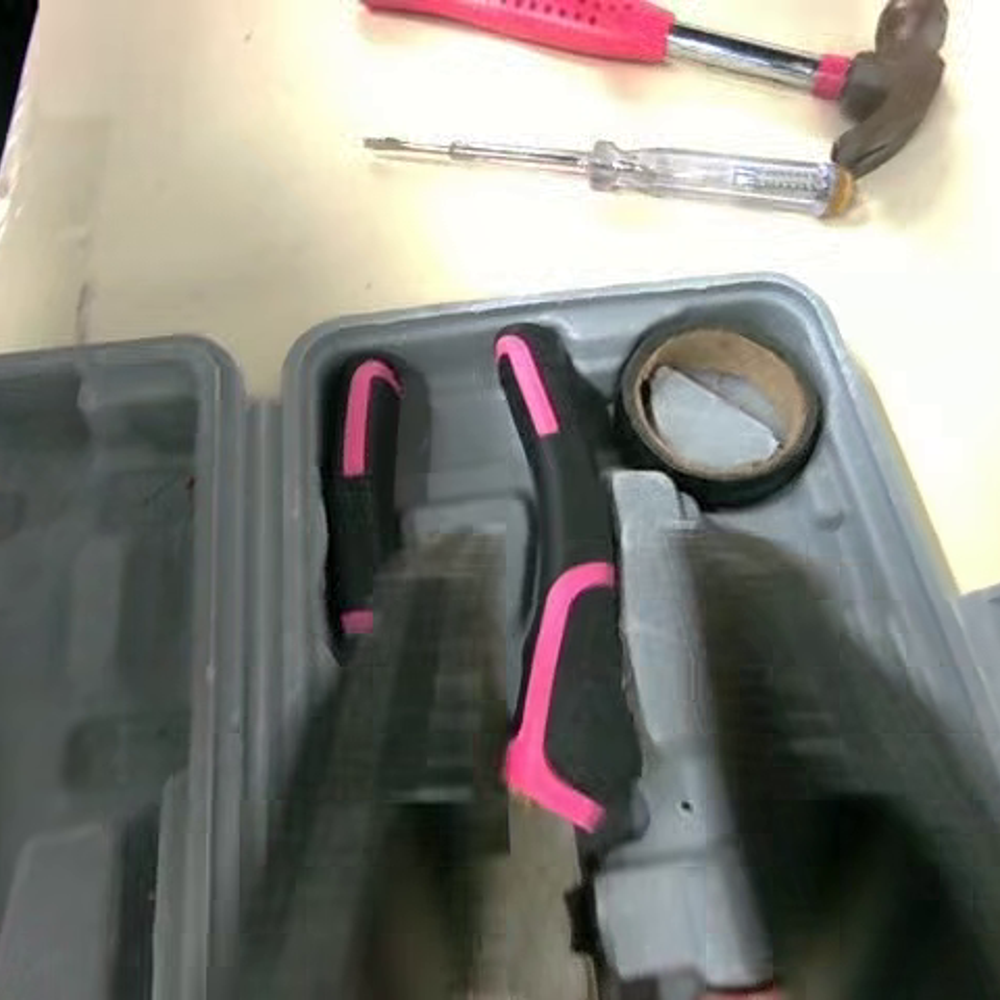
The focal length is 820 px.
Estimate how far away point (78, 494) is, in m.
0.166
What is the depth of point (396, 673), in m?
0.066
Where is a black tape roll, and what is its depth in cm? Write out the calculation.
Pixel: (688, 348)
Edge pixels: (628, 362), (805, 464)
Size in pixels = sqrt((805 - 628)^2 + (464 - 362)^2) = 204 px
Real size ≈ 4.2 cm
Depth = focal length * real size / size in pixels = 820 * 4.2 / 204 = 16.9 cm
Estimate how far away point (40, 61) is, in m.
0.249
